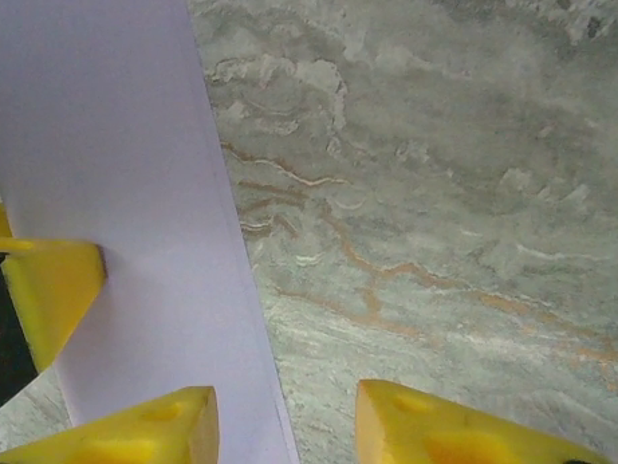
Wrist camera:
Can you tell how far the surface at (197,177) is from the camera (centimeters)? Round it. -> It's 16 cm away.
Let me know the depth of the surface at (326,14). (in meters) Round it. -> It's roughly 0.12 m from the lens.
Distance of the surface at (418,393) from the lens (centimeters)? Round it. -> The camera is 9 cm from the surface at (418,393).
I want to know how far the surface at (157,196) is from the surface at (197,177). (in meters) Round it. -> Looks like 0.02 m.
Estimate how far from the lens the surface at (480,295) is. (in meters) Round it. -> Around 0.12 m.
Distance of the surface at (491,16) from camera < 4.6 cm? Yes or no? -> No.
